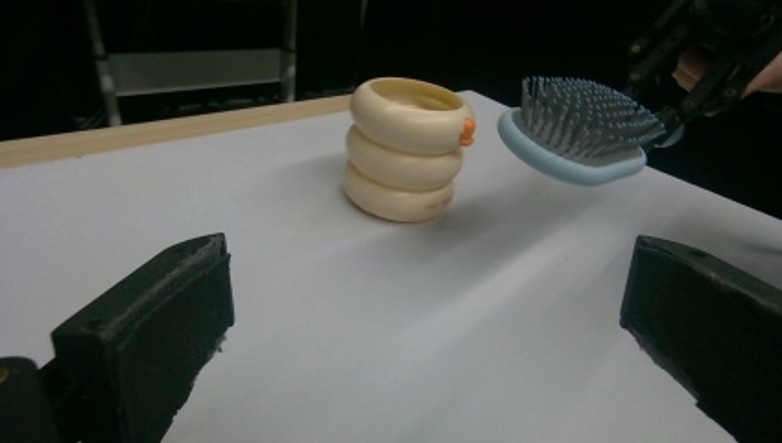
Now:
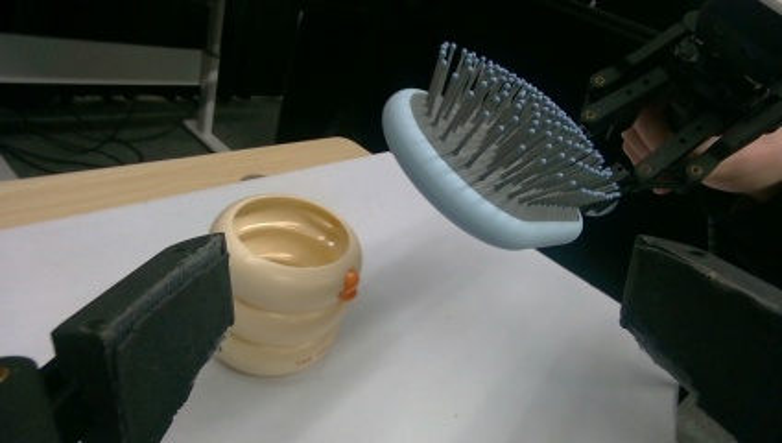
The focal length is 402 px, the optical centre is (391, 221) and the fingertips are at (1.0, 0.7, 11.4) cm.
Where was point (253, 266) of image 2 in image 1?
[390, 113]
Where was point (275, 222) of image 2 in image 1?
[402, 91]
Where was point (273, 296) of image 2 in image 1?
[406, 136]
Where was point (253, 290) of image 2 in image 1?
[388, 132]
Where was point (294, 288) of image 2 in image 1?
[423, 130]
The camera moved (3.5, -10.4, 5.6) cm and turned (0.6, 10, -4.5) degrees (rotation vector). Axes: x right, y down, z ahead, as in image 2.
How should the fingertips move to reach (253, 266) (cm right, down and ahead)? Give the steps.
In image 1: (390, 113)
Lens distortion: small
Corrected for the turn = (390, 113) rotated by (-0.6, -10, 4.5) degrees = (328, 114)
Shift in y = 114 − 266 = -152 px
Pixels from centre = 114 − 221 = -107 px
Depth = (focal length × move down − pixels from centre × move ahead) / shift = (402 × (-10.4) − (-107) × 5.6) / (-152) = (-4180.8 − (-599.2)) / (-152) = -3581.6 / (-152) = 23.6 cm
Right of the camera = (x − centre x) × depth / focal length = (253 − 391) × 23.6 / 402 = -8.1 cm
Down from the camera = (y − centre y) × depth / focal length = (266 − 221) × 23.6 / 402 = 2.6 cm
From the fingertips = (right, down, depth) − fingertips = (-8.1, 2.6, 23.6) − (1.0, 0.7, 11.4) = (-9.1, 1.9, 12.2) cm
Would the fingertips close on that exact spot? no
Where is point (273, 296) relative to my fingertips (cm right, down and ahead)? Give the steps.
In image 1: (406, 136)
Lens distortion: small
Corrected for the turn = (406, 136) rotated by (-0.6, -10, 4.5) degrees = (342, 138)
Shift in y = 138 − 296 = -158 px
Pixels from centre = 138 − 221 = -83 px
Depth = (focal length × move down − pixels from centre × move ahead) / shift = (402 × (-10.4) − (-83) × 5.6) / (-158) = (-4180.8 − (-464.8)) / (-158) = -3716 / (-158) = 23.5 cm
Right of the camera = (x − centre x) × depth / focal length = (273 − 391) × 23.5 / 402 = -6.9 cm
Down from the camera = (y − centre y) × depth / focal length = (296 − 221) × 23.5 / 402 = 4.4 cm
From the fingertips = (right, down, depth) − fingertips = (-6.9, 4.4, 23.5) − (1.0, 0.7, 11.4) = (-7.9, 3.7, 12.1) cm
Would the fingertips close on that exact spot? no
